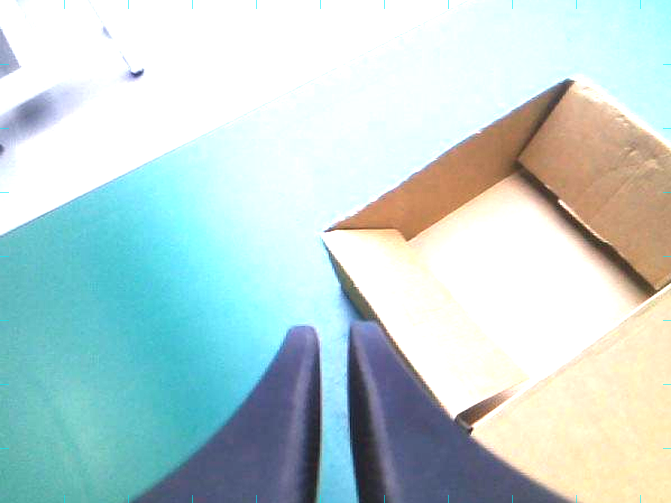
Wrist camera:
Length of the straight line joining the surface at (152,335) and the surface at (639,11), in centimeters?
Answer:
62.5 centimeters
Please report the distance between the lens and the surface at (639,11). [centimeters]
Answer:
61.8 centimeters
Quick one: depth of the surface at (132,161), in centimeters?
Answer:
144.1 centimeters
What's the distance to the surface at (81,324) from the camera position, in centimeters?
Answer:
54.4 centimeters
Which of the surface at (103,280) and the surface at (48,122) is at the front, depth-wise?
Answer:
the surface at (103,280)
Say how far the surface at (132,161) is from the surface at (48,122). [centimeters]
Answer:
33.5 centimeters
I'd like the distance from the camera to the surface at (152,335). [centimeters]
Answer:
52.5 centimeters
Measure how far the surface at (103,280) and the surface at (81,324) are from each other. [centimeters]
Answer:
4.7 centimeters
